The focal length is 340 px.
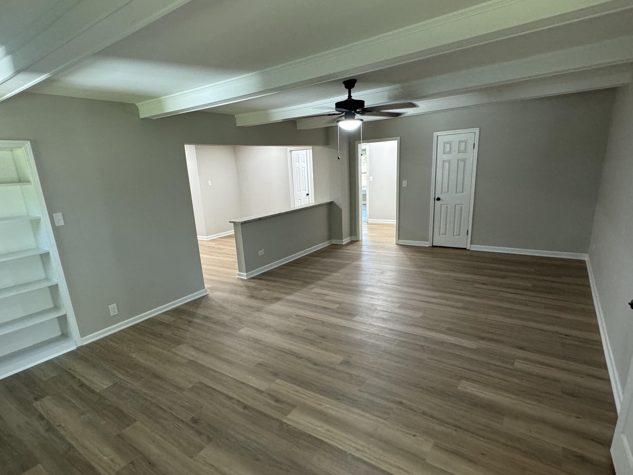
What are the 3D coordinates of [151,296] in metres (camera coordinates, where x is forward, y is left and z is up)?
(3.88, 1.96, -0.71)

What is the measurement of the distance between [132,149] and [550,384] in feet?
14.1

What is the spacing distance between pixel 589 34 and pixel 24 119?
4339 mm

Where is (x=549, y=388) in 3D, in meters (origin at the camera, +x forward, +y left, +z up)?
(2.51, -1.65, -1.09)

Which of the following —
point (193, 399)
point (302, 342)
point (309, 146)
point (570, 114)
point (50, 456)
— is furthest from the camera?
point (309, 146)

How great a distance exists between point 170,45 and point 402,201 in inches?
211

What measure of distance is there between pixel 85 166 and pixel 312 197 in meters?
5.88

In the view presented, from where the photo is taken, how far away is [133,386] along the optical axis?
8.40 feet

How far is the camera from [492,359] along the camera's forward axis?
9.48 ft

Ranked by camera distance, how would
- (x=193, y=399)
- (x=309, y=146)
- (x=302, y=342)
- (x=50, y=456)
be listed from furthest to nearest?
(x=309, y=146) > (x=302, y=342) > (x=193, y=399) > (x=50, y=456)

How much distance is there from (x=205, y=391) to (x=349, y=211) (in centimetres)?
528

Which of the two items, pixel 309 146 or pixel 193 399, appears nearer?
pixel 193 399

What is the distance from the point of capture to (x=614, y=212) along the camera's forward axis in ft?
11.9

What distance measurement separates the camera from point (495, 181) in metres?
6.02

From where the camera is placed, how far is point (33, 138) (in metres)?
2.86

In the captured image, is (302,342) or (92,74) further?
(302,342)

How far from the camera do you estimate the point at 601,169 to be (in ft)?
17.1

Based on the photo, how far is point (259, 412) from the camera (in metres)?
2.27

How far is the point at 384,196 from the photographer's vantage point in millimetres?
9086

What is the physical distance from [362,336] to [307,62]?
7.84 feet

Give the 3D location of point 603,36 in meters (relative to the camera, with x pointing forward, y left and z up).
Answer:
(2.68, -1.98, 1.38)

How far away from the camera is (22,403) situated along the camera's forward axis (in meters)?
2.37

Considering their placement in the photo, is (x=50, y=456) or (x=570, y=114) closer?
(x=50, y=456)
